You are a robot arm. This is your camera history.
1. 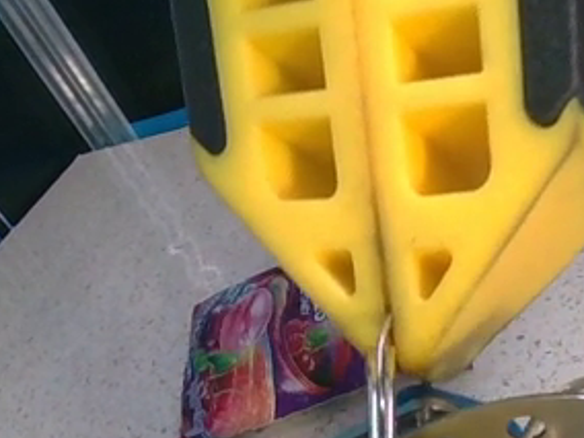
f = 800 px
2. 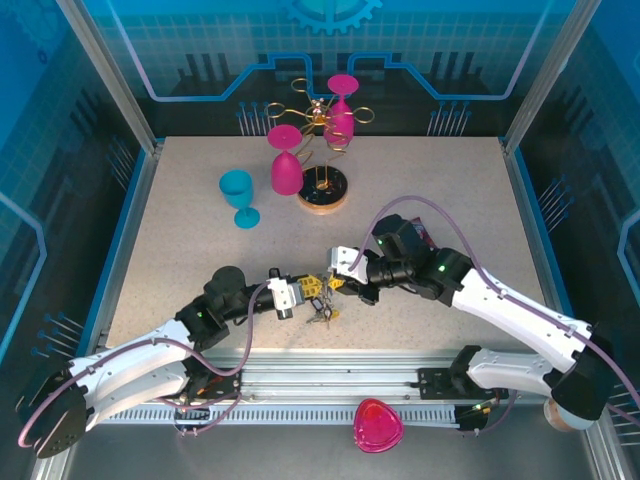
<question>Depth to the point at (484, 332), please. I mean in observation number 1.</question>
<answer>10.1 centimeters.</answer>
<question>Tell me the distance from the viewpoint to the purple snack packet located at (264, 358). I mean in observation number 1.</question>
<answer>41.8 centimeters.</answer>
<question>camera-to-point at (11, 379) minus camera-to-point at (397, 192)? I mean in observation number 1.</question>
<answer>49.6 centimeters.</answer>
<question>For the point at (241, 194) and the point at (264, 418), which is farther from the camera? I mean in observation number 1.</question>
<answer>The point at (264, 418).</answer>
